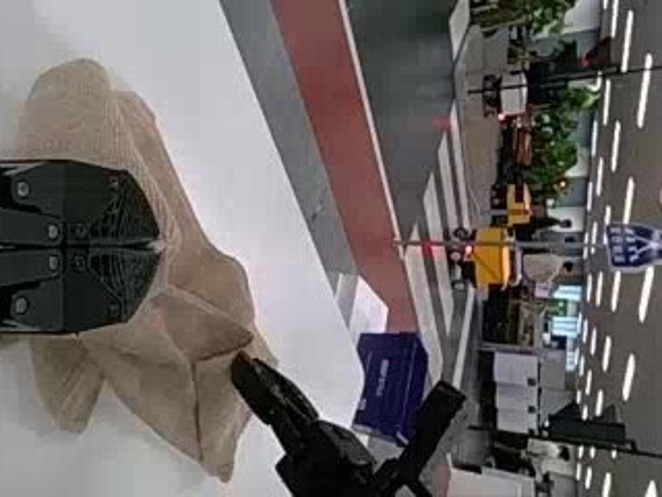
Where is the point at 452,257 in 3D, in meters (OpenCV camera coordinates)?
(1.604, 0.124, 6.072)

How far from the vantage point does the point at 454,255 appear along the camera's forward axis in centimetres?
609.1

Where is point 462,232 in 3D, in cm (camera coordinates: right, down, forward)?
(181.5, -21.6, 632.8)

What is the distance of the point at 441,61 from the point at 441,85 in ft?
0.99

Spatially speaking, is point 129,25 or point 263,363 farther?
point 263,363

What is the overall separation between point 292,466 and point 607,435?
17.845 feet

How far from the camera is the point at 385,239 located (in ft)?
11.86

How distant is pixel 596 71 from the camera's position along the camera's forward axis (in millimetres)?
5792

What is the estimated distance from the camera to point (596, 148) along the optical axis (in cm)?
865.2

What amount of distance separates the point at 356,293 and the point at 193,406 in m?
2.11

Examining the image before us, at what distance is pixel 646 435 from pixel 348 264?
596.2 centimetres

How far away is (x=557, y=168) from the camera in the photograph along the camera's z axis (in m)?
8.74

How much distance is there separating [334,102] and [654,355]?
596.2 centimetres

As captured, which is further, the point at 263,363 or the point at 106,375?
the point at 263,363

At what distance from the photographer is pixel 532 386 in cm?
842.9

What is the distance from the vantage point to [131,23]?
397mm

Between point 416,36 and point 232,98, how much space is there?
4497mm

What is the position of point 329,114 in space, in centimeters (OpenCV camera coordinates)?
(-1.0, -79.1, 265.5)

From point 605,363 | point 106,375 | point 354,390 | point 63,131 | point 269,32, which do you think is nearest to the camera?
point 63,131

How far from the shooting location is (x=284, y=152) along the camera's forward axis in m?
2.18

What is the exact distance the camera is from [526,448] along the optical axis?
8056mm

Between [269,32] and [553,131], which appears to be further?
[553,131]

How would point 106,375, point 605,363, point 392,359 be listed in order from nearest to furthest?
1. point 106,375
2. point 392,359
3. point 605,363
